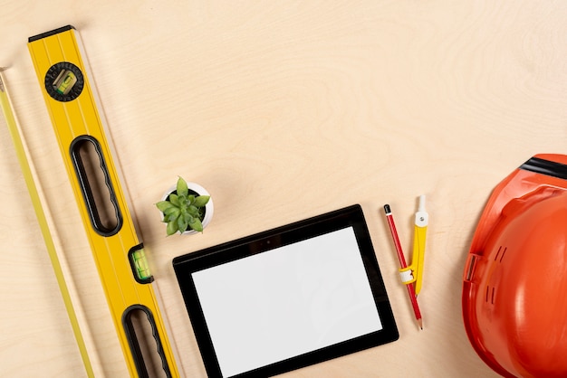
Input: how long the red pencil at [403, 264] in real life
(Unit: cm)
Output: 17.0 cm
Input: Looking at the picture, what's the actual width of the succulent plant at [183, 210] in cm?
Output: 6.6 cm
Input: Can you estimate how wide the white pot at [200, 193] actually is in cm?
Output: 6.4 cm
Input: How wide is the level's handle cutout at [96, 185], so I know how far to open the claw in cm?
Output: 4.0 cm
